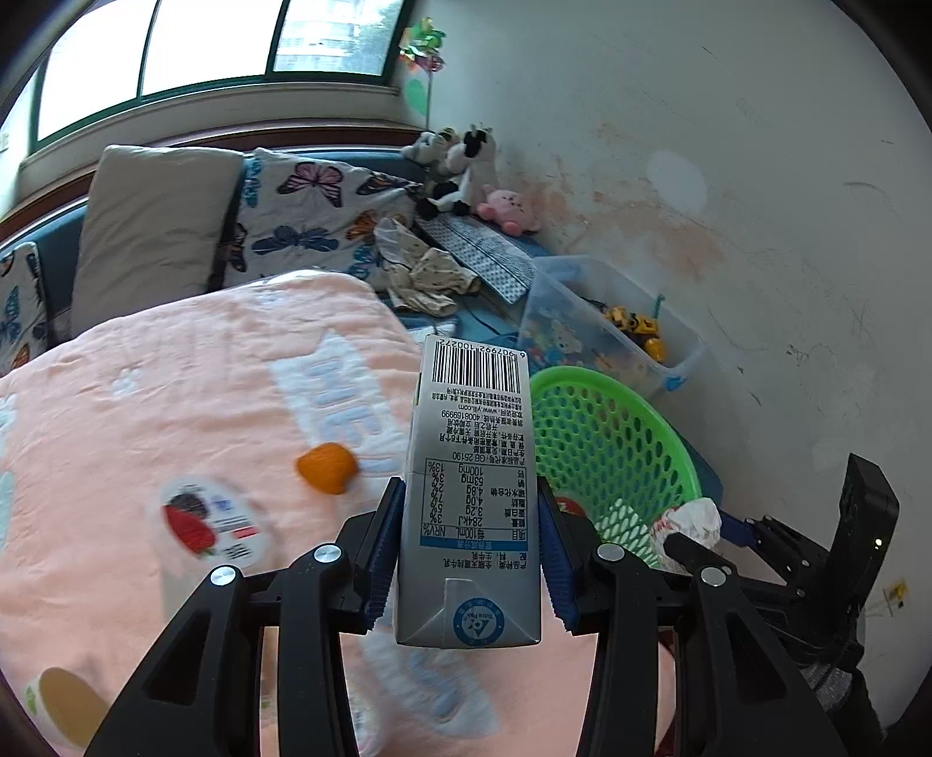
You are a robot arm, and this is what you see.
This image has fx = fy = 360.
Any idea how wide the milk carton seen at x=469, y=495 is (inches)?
1.6in
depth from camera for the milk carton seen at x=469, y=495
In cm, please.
10.2cm
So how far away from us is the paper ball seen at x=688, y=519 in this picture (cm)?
18.8cm
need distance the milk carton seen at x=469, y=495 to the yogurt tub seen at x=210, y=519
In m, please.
0.180m
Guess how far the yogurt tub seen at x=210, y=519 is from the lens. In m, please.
0.172m
